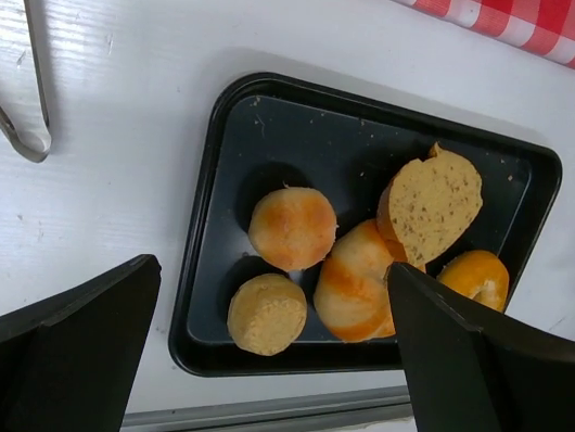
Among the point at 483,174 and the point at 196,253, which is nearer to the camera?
the point at 196,253

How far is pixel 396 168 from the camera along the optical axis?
0.358 m

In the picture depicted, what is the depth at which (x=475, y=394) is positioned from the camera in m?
0.078

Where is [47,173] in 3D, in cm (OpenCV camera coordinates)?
(-15.2, -2.7, 26.8)

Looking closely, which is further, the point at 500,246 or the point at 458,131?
the point at 500,246

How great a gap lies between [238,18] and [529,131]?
29.0 cm

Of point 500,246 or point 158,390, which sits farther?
point 500,246

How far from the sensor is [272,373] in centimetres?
36.4

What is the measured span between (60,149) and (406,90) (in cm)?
25.3

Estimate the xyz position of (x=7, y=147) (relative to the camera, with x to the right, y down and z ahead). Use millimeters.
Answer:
(-169, -42, 255)

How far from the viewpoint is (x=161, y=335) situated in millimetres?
339

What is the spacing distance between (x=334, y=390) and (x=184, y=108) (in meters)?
0.313

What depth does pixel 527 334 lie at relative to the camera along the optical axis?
0.080 m

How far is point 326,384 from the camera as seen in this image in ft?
1.392

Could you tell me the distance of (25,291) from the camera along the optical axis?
290mm

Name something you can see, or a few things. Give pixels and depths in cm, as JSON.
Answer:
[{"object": "tray", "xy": [224, 172], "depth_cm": 30.7}]

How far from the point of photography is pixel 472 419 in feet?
0.261

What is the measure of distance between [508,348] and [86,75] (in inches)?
10.50
